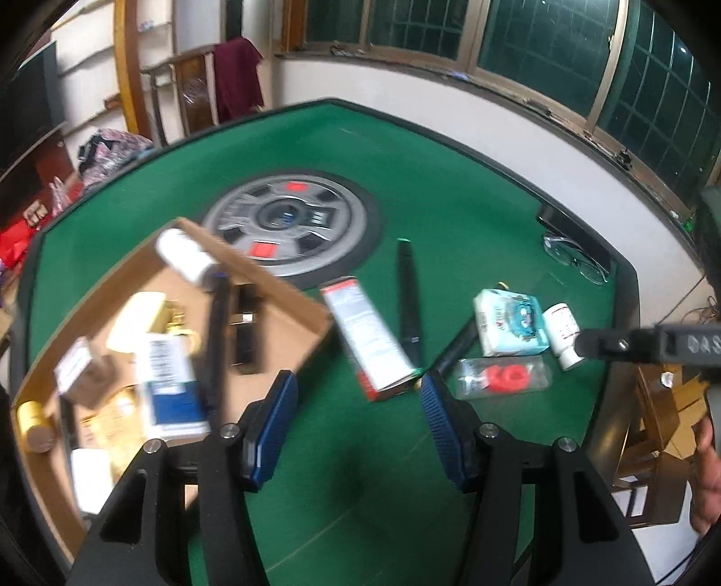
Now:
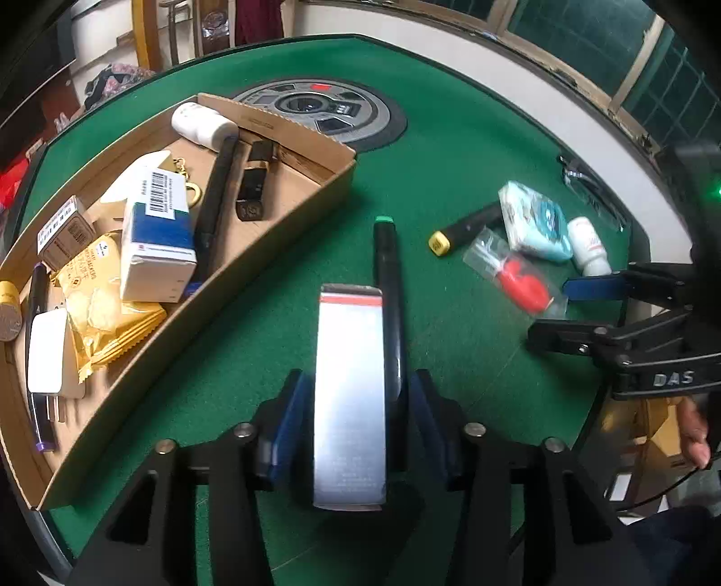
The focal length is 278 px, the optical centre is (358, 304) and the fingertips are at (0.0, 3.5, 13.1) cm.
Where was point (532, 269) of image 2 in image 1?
[510, 363]
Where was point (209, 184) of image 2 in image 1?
[204, 335]
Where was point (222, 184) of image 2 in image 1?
[216, 333]
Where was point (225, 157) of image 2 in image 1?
[214, 306]
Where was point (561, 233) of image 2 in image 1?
[537, 327]
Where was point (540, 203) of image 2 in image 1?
[515, 303]
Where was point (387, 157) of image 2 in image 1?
[366, 277]
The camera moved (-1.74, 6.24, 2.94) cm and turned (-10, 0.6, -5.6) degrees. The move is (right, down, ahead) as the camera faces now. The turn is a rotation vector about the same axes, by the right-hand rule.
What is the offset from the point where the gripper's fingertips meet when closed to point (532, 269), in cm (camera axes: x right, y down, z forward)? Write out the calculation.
In image 1: (510, 363)
Lens distortion: too large to triangulate
Depth ≈ 17.3 cm
Right of the camera ≈ 12.7 cm
Down from the camera ≈ -2.5 cm
From the fingertips = (right, down, depth) − fingertips = (12.7, -2.5, 17.3) − (0.0, 3.5, 13.1) = (12.7, -6.0, 4.2) cm
Would the fingertips close on that exact spot? no
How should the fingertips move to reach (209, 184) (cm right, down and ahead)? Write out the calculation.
In image 1: (204, 335)
Lens distortion: too large to triangulate
Depth ≈ 15.4 cm
Right of the camera ≈ -10.0 cm
Down from the camera ≈ -8.0 cm
From the fingertips = (right, down, depth) − fingertips = (-10.0, -8.0, 15.4) − (0.0, 3.5, 13.1) = (-10.0, -11.5, 2.3) cm
Would the fingertips close on that exact spot? no
